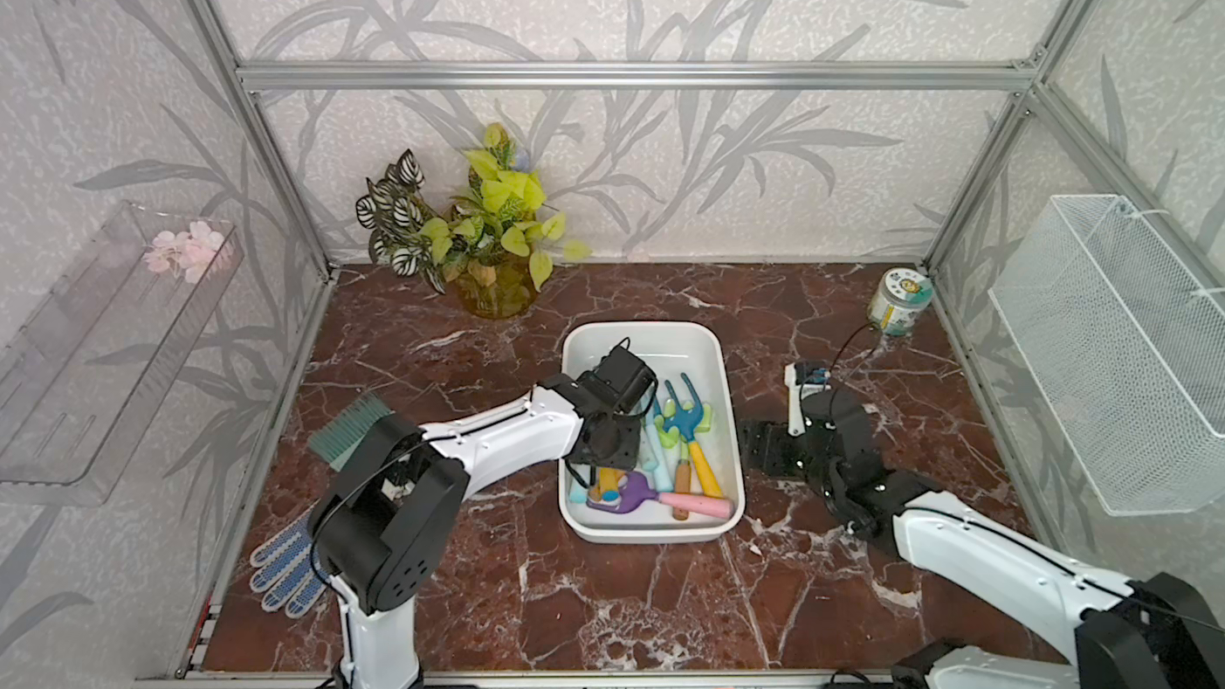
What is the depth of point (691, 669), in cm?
79.0
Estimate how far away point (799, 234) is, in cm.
123.2
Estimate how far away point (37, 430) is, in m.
0.64
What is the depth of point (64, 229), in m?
0.69
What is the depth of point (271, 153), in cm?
104.0
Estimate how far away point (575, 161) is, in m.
1.11
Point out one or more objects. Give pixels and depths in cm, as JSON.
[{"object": "potted plant amber vase", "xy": [489, 250], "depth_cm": 101.5}, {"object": "pink artificial flowers", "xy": [188, 254], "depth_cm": 78.2}, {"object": "green rake wooden handle", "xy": [670, 433], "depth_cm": 97.1}]
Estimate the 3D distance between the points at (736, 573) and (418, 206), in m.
0.70
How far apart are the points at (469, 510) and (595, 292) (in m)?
0.46
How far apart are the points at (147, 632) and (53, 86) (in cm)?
64.9
